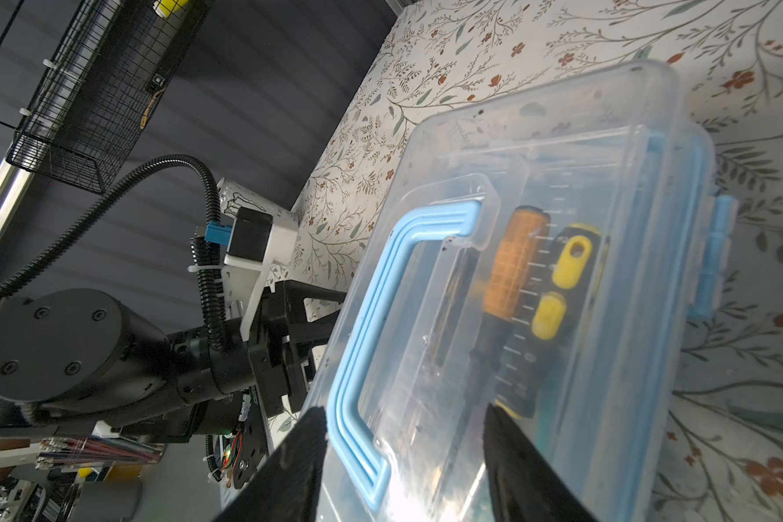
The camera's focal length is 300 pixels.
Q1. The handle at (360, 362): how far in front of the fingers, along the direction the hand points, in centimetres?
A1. 5.7 centimetres

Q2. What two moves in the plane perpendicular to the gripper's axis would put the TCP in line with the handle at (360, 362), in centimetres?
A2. 2.3 centimetres left, 3.3 centimetres down

